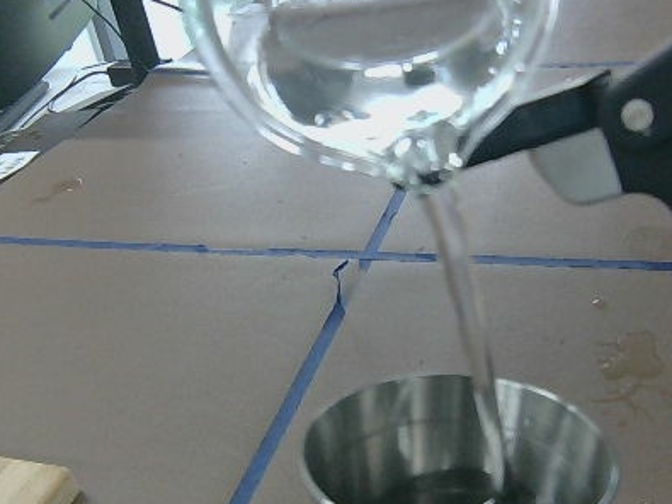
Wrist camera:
### What's the camera depth reading for the point at (587, 106)? Measure in meters. Just the number.
0.129

### Could you estimate how far the point at (307, 322) is from the camera? Measure in meters. Just the number.
0.513

### Estimate the camera's range to the point at (475, 465). Measure in meters. Just the number.
0.212

### Check: the point at (623, 361) nearer than 0.6 meters to camera?
yes

### Verify: the point at (470, 63) has smaller depth from the camera than the point at (191, 382).
yes

### Where along the depth axis is the point at (432, 7), counting from the camera? Measure in meters. Just the number.
0.122

### How much distance lies between the point at (470, 63) and the point at (307, 322), point to point? Measure in meters. Just the number.
0.399

